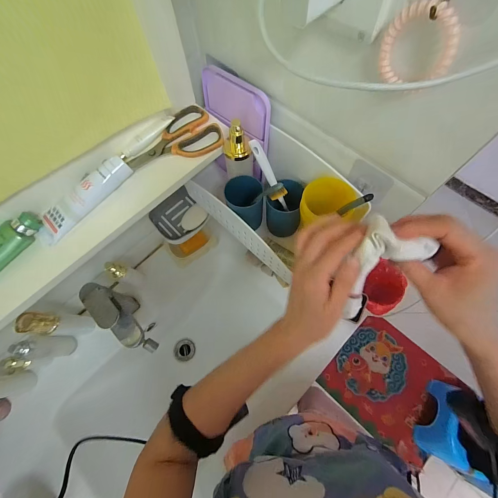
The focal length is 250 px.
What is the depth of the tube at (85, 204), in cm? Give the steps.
Edge pixels: (41, 235), (125, 162)
Real size ≈ 15.8 cm
Size in pixels = √((125 − 41)² + (235 − 162)²) = 111 px
Distance = focal length × real size ÷ size in pixels = 250 × 15.8 ÷ 111 = 35.6 cm
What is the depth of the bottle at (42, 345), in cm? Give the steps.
Edge pixels: (8, 348), (77, 346)
Real size ≈ 14.5 cm
Size in pixels = √((77 − 8)² + (348 − 346)²) = 69 px
Distance = focal length × real size ÷ size in pixels = 250 × 14.5 ÷ 69 = 52.5 cm
